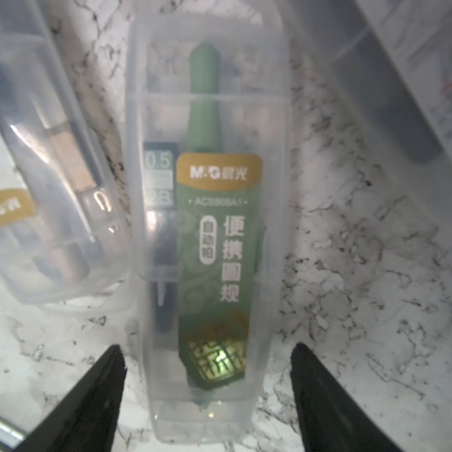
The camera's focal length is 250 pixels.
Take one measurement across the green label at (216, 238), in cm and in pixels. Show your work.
Real size: about 7.2 cm
Edges: (213, 388), (219, 153)
Apparent size = sqrt((219 - 213)^2 + (388 - 153)^2) = 235 px
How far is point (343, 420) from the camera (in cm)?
6.1
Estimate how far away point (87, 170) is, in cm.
7.6
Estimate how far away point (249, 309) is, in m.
0.077
